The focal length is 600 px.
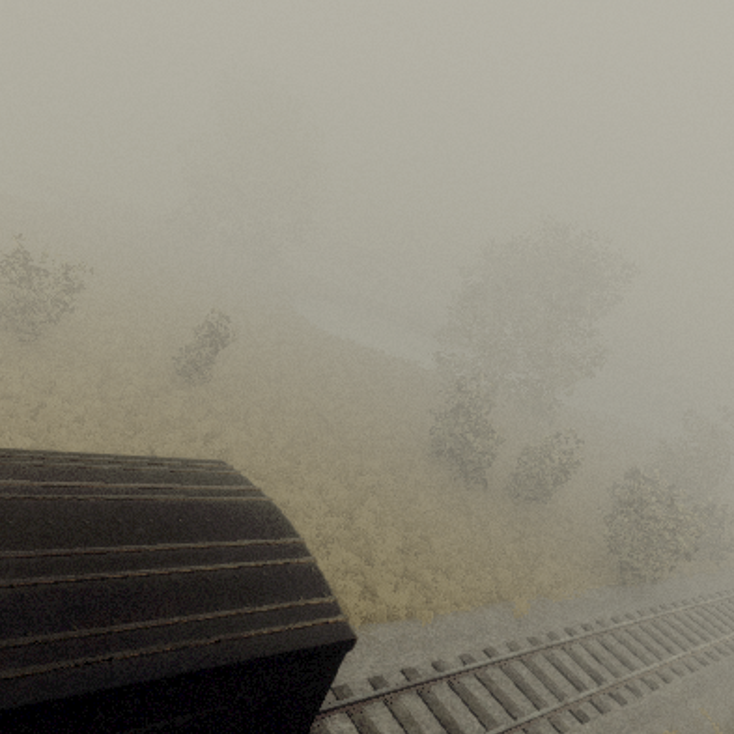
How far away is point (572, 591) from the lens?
21859mm

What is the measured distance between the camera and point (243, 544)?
674 cm

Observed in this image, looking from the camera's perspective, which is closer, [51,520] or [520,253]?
[51,520]

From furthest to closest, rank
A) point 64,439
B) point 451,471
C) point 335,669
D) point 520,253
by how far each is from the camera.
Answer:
point 520,253
point 451,471
point 64,439
point 335,669

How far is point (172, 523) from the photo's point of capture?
653 centimetres

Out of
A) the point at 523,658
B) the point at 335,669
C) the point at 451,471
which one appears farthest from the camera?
the point at 451,471

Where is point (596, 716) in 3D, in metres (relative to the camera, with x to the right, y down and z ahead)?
(5.71, 8.66, 15.50)

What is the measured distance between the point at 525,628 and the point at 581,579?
602 centimetres

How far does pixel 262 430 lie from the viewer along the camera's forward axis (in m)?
23.6

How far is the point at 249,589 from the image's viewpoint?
6.25 meters

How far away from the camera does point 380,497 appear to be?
918 inches

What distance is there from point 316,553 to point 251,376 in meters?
13.8

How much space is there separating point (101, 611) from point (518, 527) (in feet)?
76.4

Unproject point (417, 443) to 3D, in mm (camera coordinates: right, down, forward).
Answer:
(2617, 3936, 31461)

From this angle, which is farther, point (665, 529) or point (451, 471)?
point (451, 471)

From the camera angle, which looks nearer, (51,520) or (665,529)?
(51,520)

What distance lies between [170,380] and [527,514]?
16975mm
